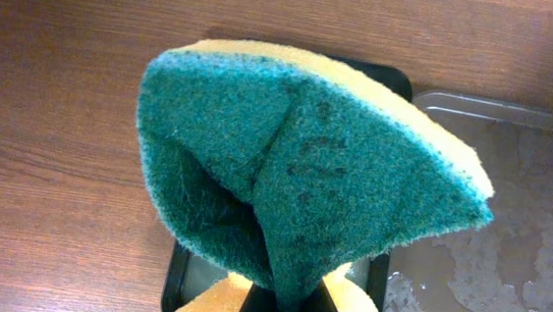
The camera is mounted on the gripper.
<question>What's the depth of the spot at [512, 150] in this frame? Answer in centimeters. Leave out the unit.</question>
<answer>34.0</answer>
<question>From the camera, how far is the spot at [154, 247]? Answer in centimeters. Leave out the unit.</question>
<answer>32.2</answer>
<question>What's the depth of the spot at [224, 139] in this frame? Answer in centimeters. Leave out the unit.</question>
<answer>6.8</answer>
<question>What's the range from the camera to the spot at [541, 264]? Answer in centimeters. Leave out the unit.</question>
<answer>31.6</answer>
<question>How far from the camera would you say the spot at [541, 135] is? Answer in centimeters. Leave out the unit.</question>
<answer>34.4</answer>
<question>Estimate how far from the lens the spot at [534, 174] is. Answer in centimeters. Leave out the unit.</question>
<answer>33.4</answer>
